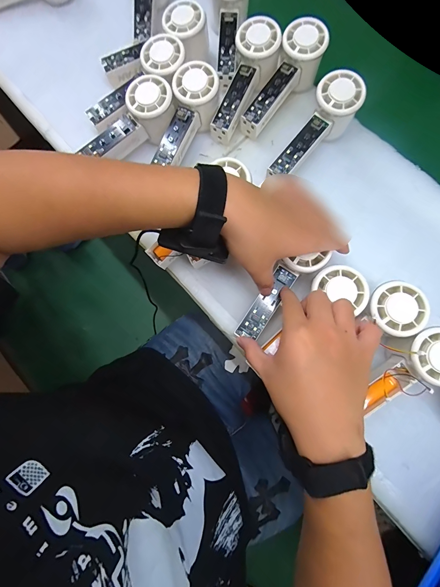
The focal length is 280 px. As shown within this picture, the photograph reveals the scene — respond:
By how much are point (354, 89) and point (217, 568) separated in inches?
21.28

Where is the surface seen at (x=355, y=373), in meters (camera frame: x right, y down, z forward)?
(0.109, 0.064, 0.229)

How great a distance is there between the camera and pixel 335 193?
0.398m

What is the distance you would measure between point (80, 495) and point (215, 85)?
1.445ft

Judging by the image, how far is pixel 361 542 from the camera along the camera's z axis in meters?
0.213

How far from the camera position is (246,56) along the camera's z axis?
36.7cm

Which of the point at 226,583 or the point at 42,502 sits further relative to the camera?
the point at 226,583

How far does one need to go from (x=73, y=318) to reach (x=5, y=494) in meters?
0.978

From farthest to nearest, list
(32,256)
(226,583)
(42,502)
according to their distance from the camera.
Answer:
1. (32,256)
2. (226,583)
3. (42,502)

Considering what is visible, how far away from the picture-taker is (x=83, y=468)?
242 mm

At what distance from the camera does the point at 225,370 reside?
0.488 metres

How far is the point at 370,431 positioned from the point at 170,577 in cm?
24.4

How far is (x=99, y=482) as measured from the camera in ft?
0.793

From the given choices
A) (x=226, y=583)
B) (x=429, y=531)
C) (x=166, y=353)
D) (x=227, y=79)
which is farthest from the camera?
(x=166, y=353)

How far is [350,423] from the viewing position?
22.0cm

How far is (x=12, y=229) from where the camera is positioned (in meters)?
0.226

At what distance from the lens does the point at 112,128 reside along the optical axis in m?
0.357

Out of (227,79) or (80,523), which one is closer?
(80,523)

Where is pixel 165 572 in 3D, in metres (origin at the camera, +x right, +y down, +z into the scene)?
(-0.043, 0.221, 0.225)

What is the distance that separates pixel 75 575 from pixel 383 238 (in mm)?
451

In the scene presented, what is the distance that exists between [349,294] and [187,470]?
274 millimetres

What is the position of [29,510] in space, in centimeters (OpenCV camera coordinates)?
(-12.4, 14.1, 18.4)

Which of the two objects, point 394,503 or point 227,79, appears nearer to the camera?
point 394,503
